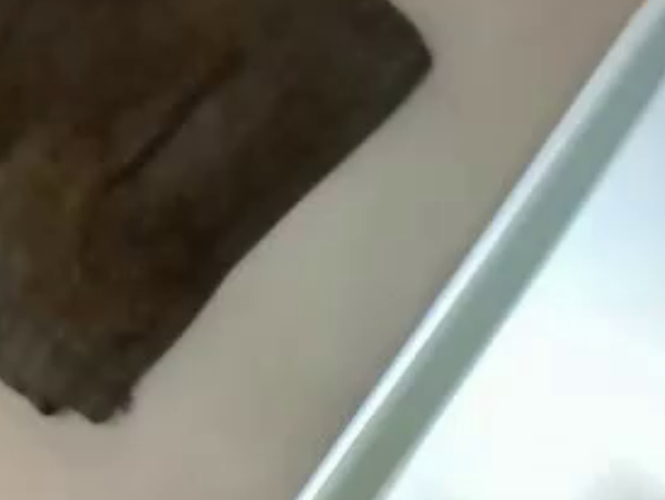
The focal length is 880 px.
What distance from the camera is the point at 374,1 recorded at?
0.859ft

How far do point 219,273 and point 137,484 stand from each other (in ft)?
0.216

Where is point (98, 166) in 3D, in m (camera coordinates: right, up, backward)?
(-0.070, 0.025, -0.257)

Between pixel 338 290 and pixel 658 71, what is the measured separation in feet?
0.383

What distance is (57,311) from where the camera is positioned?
0.248 meters

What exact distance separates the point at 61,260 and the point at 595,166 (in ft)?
0.516

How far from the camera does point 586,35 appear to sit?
0.263m

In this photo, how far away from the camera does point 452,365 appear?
9.25 inches

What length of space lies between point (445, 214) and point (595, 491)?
0.295 feet

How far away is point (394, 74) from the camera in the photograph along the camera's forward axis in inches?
10.18

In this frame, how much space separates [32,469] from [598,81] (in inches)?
7.78

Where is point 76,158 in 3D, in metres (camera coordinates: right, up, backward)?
(-0.077, 0.028, -0.259)

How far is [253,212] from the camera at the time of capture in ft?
0.840

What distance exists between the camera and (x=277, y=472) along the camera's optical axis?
9.54 inches

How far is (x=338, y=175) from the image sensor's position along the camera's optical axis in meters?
0.260

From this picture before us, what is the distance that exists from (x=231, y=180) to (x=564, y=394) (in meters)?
0.113

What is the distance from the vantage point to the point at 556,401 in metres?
0.239

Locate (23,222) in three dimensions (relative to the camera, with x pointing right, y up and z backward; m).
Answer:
(-0.093, 0.009, -0.255)
